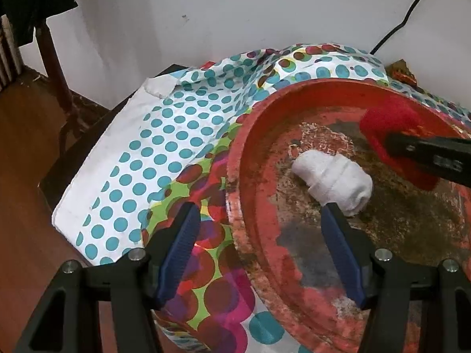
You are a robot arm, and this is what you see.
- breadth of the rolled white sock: 4.6 centimetres.
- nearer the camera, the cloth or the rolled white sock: The rolled white sock.
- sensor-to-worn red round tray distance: 21.9 centimetres.
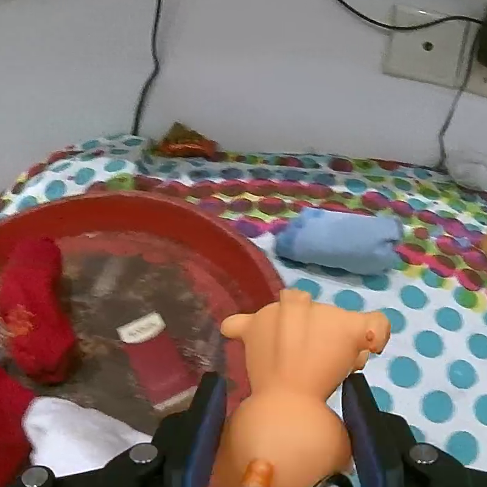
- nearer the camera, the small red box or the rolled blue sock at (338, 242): The small red box.
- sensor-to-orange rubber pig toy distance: 9.8 centimetres.
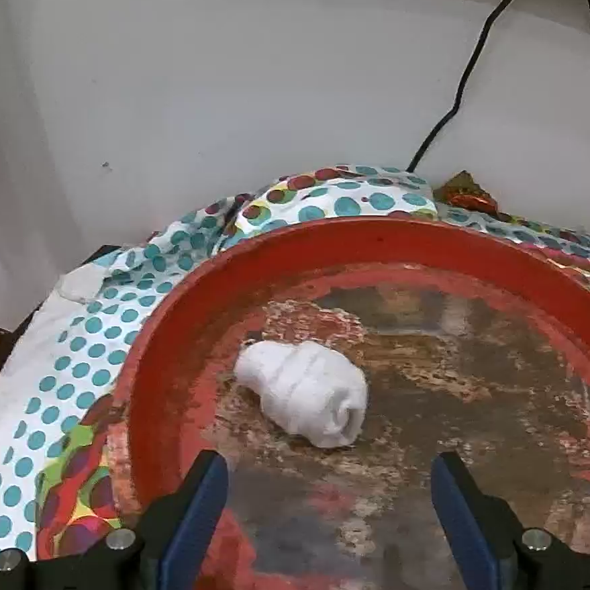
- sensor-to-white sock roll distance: 18.8 centimetres.
